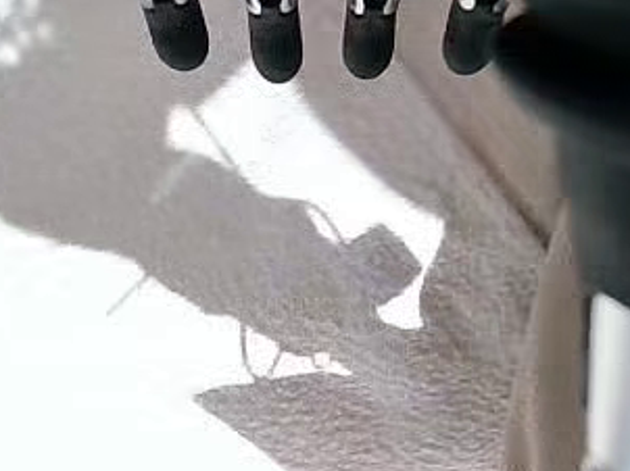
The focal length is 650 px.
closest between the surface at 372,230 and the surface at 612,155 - the surface at 612,155
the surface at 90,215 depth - 40 cm
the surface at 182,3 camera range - 16 cm
